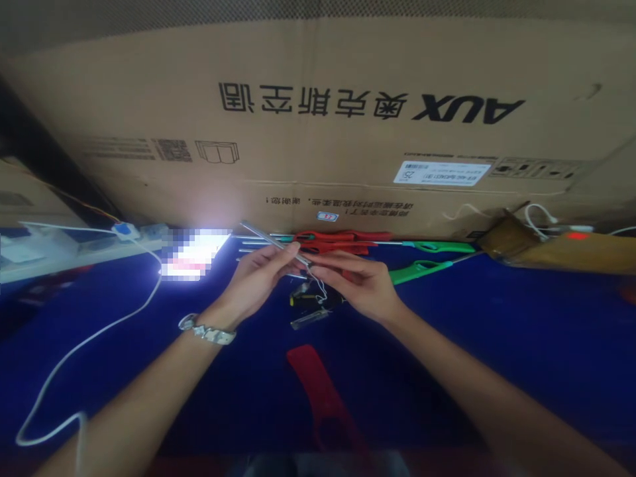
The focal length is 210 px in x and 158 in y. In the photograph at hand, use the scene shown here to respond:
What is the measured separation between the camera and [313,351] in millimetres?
276

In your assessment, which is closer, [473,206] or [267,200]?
[267,200]

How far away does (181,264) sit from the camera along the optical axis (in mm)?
379

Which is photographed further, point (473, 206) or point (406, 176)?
point (473, 206)

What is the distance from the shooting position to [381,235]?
19.51 inches

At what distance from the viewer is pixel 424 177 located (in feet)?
1.233

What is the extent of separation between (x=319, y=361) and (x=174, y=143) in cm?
44.4

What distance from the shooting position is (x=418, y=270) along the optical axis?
0.425 metres

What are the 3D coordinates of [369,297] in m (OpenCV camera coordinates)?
(0.054, 0.084, 0.235)

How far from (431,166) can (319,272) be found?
0.300 m

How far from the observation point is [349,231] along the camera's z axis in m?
0.480

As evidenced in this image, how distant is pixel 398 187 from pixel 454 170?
0.292 ft

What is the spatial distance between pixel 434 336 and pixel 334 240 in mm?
263

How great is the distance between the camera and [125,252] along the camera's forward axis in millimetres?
347

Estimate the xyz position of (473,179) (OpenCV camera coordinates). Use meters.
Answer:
(0.263, -0.133, 0.388)

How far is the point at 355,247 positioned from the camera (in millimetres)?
438

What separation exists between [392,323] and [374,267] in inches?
3.34

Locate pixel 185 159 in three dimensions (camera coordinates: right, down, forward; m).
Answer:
(-0.209, -0.165, 0.318)

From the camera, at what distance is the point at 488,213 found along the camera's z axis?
470mm

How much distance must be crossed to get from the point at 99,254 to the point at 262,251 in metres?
0.321
